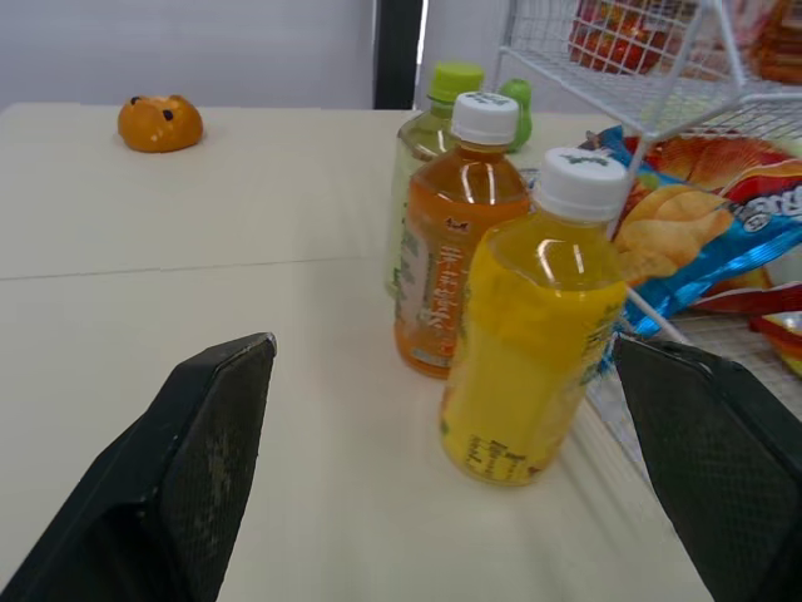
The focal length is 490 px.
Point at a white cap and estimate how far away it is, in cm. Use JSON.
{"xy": [485, 118], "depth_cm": 21.5}
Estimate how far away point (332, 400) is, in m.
0.276
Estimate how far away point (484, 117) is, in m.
0.214
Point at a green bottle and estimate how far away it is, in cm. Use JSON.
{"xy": [424, 137], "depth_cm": 28.4}
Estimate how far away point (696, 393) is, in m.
0.075
